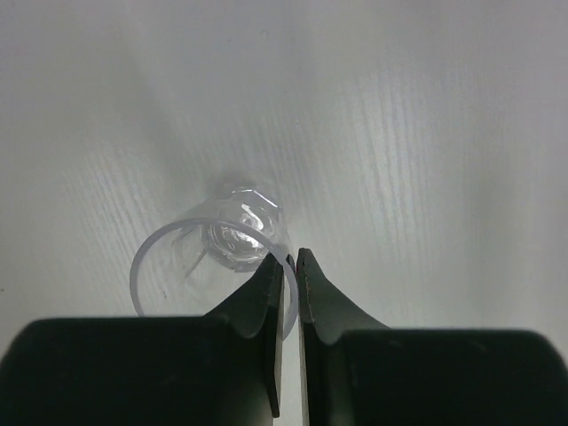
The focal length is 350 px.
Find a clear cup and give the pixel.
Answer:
(233, 236)

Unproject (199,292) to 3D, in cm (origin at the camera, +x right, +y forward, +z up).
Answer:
(-5.4, 20.9, -4.7)

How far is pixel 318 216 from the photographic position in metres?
0.201

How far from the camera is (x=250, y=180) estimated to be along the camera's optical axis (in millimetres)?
189

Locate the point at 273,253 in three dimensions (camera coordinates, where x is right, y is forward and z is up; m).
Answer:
(-0.006, 0.135, -0.015)

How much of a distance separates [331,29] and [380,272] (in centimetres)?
14.1

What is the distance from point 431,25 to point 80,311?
0.820 feet

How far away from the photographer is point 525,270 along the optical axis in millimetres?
233

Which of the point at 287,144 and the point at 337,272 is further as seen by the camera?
the point at 337,272

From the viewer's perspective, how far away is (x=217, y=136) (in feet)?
0.590

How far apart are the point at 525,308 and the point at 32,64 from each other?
1.081ft

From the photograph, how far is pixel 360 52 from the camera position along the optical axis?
175 millimetres

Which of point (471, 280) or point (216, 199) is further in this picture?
point (471, 280)

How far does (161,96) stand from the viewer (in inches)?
6.71

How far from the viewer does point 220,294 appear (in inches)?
8.33

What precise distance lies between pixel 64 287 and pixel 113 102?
0.358ft

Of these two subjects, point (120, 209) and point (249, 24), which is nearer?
point (249, 24)

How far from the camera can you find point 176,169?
0.183 metres
